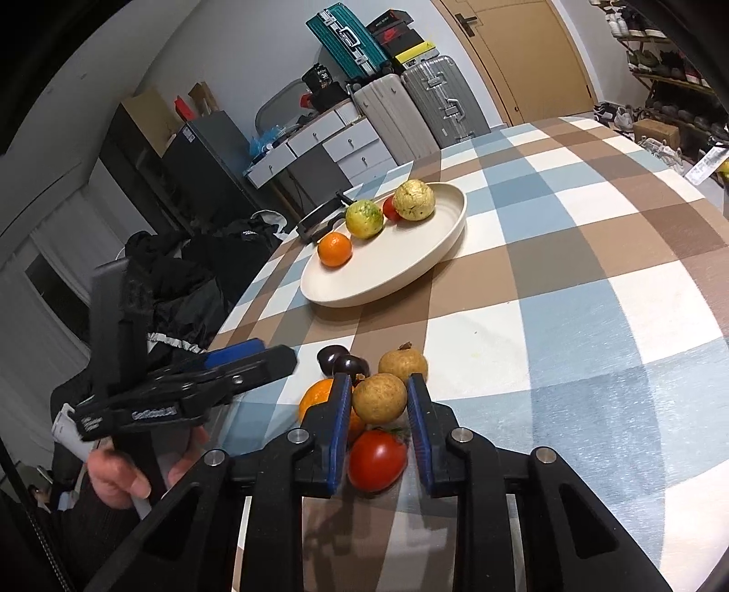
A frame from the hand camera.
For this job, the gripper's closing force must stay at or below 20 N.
<question>From this vantage point, how far off is the red tomato seen at (376, 460)?</question>
<answer>4.6 in.</answer>
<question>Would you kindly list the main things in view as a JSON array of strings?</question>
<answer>["oval plate", "round fruits", "checked table covering", "black gripper", "suitcases", "drawers", "door", "shoes", "hand"]</answer>
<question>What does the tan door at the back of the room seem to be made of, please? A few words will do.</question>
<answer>It looks like wood.</answer>
<question>Give me the direct distance from the plate seen at (410, 273) to the red tomato seen at (376, 460).</question>
<answer>5.4 in.</answer>
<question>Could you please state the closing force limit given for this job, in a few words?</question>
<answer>20 N at most</answer>
<question>Range to the plate seen at (410, 273)?</question>
<answer>8.2 in.</answer>
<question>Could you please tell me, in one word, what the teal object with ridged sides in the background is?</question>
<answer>Suitcase</answer>
